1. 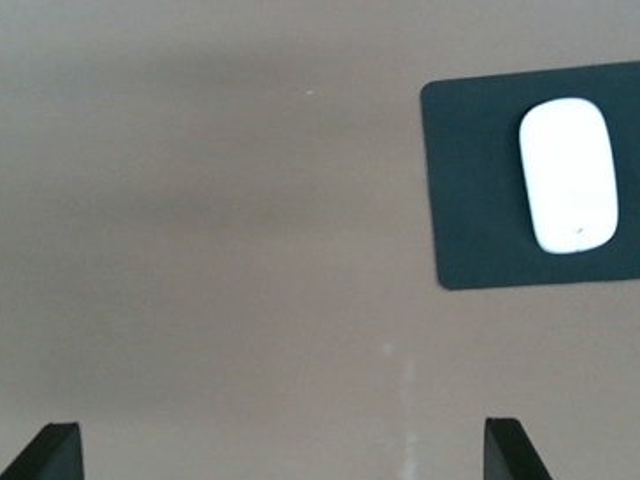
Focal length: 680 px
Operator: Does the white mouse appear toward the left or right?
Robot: right
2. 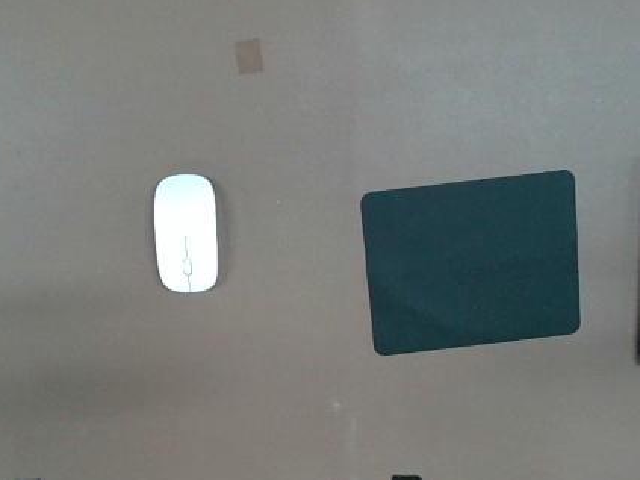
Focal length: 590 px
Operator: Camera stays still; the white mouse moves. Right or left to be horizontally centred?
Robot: right
